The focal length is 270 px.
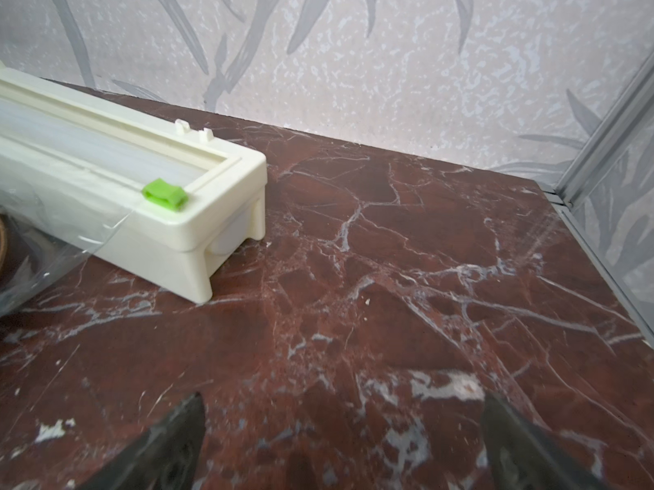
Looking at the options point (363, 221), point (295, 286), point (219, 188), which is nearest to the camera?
point (219, 188)

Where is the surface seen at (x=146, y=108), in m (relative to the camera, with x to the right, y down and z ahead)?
(-0.264, -0.187, 0.421)

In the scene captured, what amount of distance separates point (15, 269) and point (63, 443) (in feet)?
0.441

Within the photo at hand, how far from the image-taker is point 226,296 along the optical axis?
0.215 meters

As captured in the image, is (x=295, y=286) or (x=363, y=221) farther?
(x=363, y=221)

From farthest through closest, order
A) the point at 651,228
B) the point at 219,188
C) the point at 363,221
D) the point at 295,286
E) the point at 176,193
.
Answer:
the point at 651,228 → the point at 363,221 → the point at 295,286 → the point at 219,188 → the point at 176,193

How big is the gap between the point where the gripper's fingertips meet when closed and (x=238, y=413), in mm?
96

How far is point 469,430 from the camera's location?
0.543ft

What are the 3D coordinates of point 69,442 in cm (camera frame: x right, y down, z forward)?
(-13.0, 9.4, 14.6)

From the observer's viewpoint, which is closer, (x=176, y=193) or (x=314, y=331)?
(x=176, y=193)

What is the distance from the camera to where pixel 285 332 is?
199 millimetres

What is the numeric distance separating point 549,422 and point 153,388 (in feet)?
0.823

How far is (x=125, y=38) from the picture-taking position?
43.5 centimetres

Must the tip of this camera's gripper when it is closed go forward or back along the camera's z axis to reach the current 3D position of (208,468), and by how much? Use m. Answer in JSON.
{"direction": "forward", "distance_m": 0.049}

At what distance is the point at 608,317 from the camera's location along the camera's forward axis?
24.0cm

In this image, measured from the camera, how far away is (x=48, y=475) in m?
0.137

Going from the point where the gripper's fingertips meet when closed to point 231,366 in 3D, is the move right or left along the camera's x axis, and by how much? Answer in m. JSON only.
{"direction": "left", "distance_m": 0.066}

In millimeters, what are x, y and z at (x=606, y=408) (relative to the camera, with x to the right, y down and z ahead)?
(198, 107, 183)

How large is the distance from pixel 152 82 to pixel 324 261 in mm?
442

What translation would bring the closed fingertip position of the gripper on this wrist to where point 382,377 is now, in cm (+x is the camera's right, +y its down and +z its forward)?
(3.2, 3.2, 8.8)

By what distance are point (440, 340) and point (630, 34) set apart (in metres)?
0.444

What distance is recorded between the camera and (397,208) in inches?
12.65

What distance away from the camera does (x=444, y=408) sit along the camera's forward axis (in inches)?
6.83

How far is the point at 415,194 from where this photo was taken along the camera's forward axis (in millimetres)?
347

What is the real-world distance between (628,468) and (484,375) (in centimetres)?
8.9

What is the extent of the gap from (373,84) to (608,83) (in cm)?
32.0
